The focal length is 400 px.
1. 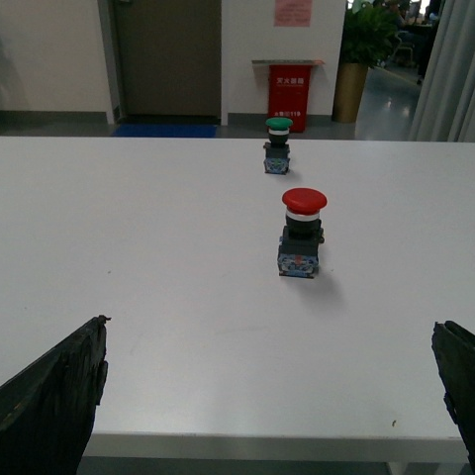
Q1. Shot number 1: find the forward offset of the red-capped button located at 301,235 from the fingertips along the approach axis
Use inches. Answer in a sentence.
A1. The along-axis distance from the fingertips to the red-capped button located at 301,235 works out to 8.7 inches.

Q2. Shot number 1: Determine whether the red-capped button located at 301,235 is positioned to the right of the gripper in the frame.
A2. Yes

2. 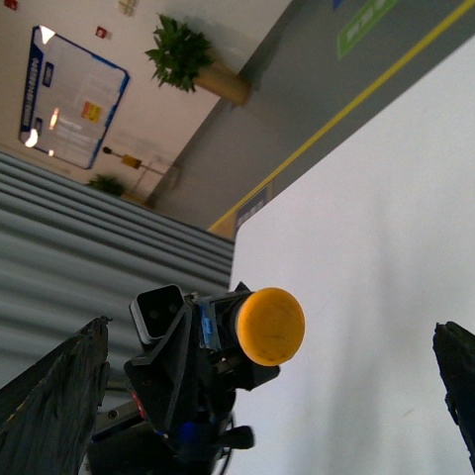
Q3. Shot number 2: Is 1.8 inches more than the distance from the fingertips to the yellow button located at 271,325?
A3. No

